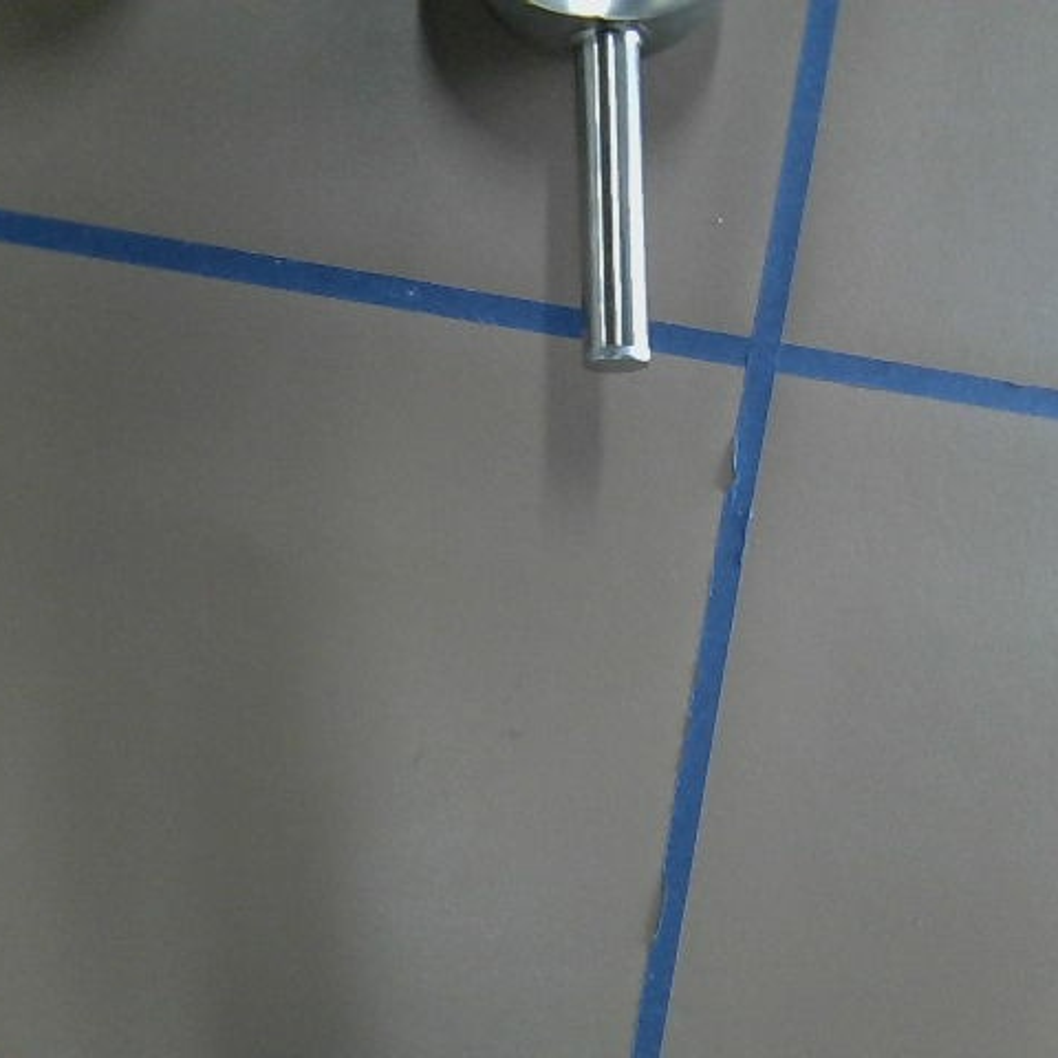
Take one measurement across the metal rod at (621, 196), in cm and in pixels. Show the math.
Real span ≈ 1.6 cm
Edges: (585, 197), (643, 196)
Apparent span = √((643 − 585)² + (197 − 196)²) = 58 px
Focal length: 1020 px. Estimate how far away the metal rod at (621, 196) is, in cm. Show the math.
Distance from the camera = focal length × real span ÷ apparent span = 1020 × 1.6 ÷ 58 = 28.1 cm
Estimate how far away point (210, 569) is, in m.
0.329
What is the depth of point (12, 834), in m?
0.329
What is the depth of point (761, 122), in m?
0.336
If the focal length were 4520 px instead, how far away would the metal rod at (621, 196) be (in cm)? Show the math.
Distance from the camera = focal length × real span ÷ apparent span = 4520 × 1.6 ÷ 58 = 124.7 cm
